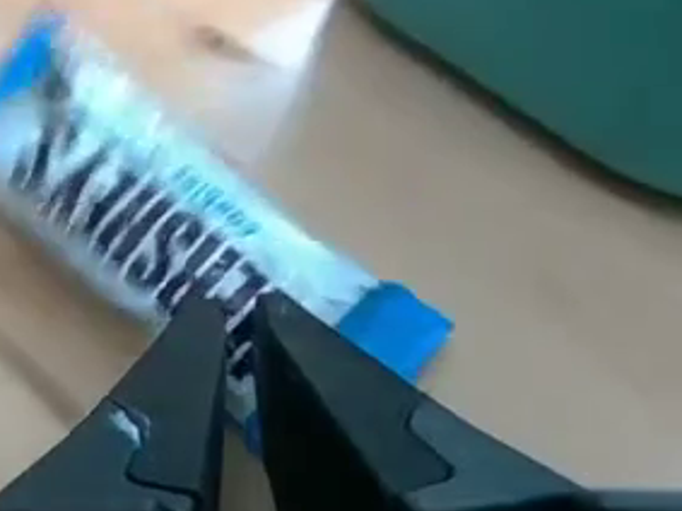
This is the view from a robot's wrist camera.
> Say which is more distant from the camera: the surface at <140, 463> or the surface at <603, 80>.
The surface at <603, 80>, by depth.
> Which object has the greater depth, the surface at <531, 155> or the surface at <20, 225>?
the surface at <531, 155>
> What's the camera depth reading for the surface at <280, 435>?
9.6 cm.
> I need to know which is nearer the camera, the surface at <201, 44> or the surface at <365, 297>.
Pretty sure it's the surface at <365, 297>.
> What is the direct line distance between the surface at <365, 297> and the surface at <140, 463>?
My estimate is 6.1 cm.
